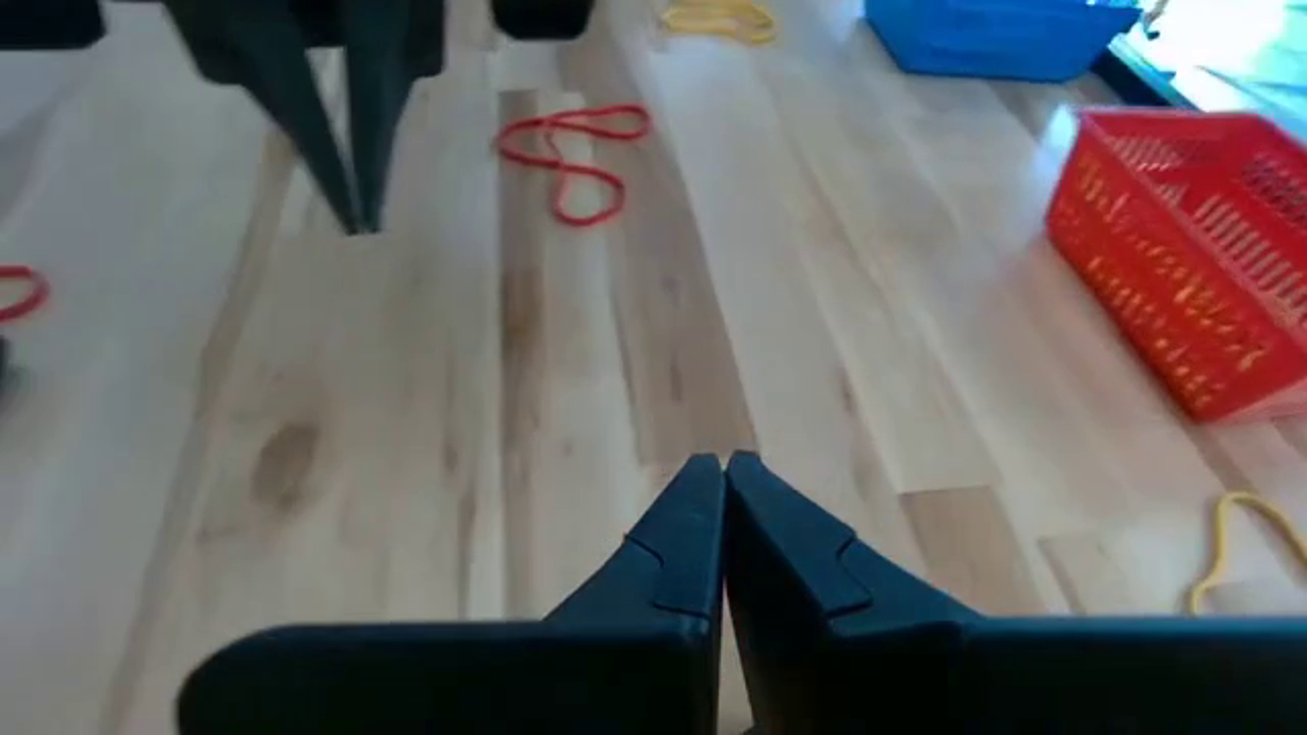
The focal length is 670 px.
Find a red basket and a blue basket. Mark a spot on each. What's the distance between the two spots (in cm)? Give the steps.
Red basket: pixel (1218, 348), depth ≈ 25.1 cm
Blue basket: pixel (1009, 39), depth ≈ 40.9 cm
Offset in the image plane ≈ 19.6 cm
Depth offset = 40.9 - 25.1 = 15.8 cm
Total distance = √(offset in the image plane² + depth offset²) = √(19.6² + 15.8²) = 25.2 cm
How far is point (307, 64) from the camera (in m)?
0.175
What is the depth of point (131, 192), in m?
0.265
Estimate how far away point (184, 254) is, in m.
0.250
